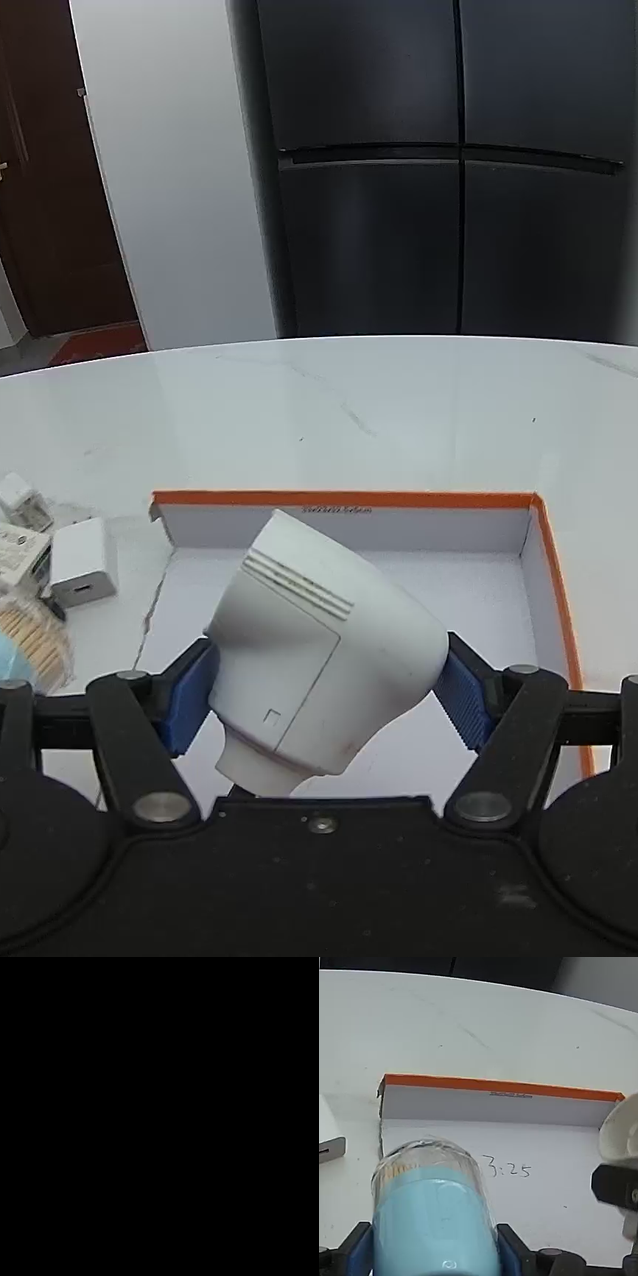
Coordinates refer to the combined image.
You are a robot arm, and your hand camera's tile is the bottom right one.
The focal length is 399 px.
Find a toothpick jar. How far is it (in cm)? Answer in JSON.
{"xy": [433, 1231], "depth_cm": 12.1}
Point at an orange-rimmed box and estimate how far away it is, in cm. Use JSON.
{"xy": [489, 1092], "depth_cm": 33.7}
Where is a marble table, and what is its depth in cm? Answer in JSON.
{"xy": [383, 1023], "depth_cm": 44.3}
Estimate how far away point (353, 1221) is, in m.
0.280
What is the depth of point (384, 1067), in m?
0.393
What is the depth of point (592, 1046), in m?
0.505
